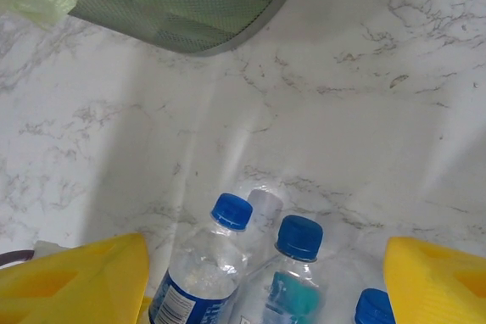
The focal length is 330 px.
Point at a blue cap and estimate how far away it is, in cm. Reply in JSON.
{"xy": [299, 235], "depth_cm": 22.6}
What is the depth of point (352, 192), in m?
0.251
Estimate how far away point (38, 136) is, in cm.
48.0
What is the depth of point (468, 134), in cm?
21.9
